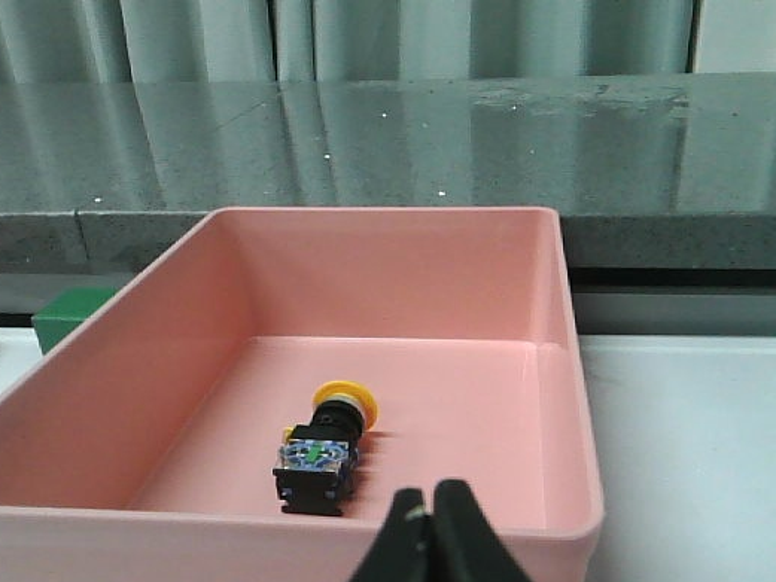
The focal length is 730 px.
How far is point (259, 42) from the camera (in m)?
1.070
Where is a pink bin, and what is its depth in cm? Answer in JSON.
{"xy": [130, 558], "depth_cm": 24.5}
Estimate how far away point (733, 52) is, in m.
1.011
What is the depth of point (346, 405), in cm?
41.0
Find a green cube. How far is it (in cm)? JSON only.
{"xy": [75, 304], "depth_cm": 51.2}
